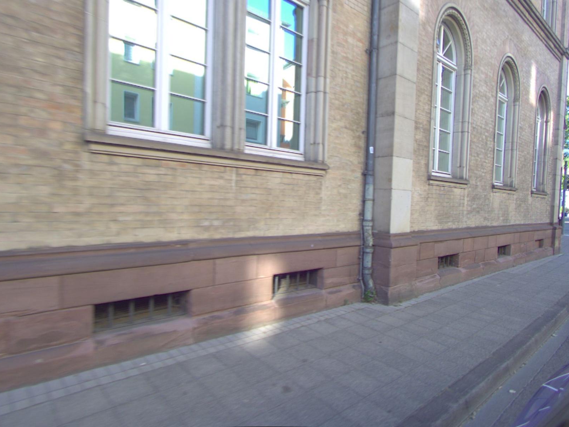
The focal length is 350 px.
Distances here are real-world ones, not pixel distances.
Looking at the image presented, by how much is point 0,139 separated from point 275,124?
2.73m

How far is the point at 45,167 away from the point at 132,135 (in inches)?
27.2

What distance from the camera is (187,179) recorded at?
3291mm

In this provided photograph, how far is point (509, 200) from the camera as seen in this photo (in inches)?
330

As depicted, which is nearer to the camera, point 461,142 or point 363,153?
point 363,153

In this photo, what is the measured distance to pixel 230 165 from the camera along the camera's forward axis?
3.57 meters

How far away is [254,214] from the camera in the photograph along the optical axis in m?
3.82

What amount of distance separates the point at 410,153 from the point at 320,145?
5.06 ft

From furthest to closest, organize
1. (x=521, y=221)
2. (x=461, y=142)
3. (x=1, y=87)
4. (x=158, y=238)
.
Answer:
(x=521, y=221), (x=461, y=142), (x=158, y=238), (x=1, y=87)

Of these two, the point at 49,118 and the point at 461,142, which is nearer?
the point at 49,118

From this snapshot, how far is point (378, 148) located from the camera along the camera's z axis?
16.7ft

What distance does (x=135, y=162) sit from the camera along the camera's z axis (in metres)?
2.96

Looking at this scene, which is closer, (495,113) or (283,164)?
(283,164)

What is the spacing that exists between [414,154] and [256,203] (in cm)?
270

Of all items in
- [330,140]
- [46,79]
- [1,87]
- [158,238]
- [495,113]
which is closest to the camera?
[1,87]

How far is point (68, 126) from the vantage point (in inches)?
102

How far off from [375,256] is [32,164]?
408cm

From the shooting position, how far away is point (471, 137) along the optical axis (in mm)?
6664

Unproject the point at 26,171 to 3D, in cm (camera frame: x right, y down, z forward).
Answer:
(-183, -28, 243)

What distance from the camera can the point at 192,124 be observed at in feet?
12.2

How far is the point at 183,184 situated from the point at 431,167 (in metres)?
4.17

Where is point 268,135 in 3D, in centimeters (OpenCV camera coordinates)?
(-20, -91, 423)

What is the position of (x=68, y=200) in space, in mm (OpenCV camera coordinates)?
(-1644, -97, 2624)
